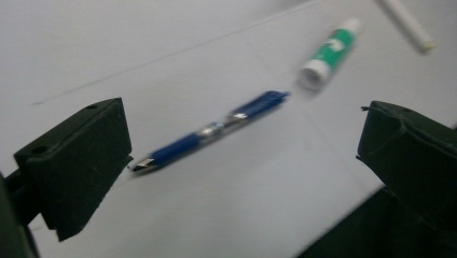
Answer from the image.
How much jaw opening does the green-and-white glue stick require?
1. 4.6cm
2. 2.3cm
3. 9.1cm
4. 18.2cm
2. 2.3cm
